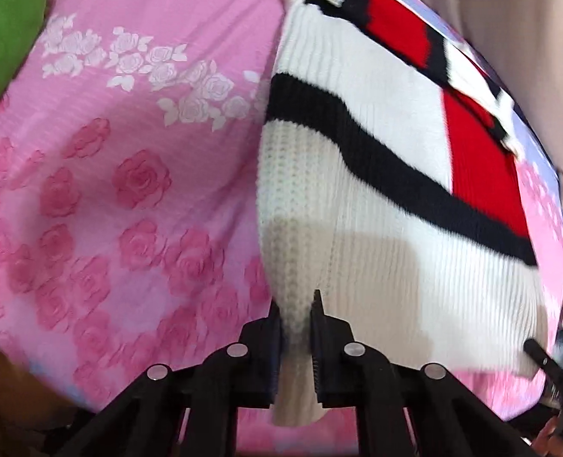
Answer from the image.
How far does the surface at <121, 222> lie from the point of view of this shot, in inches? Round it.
Roughly 6 inches.
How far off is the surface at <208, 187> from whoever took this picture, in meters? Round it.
0.17 meters or so.
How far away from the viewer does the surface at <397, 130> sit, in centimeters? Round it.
Looks like 22 centimeters.
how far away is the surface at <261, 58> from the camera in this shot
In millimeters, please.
The camera is 202 millimeters from the surface at <261, 58>.
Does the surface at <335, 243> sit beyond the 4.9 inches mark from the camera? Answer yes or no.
Yes
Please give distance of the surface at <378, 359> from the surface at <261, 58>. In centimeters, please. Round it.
I get 24 centimeters.
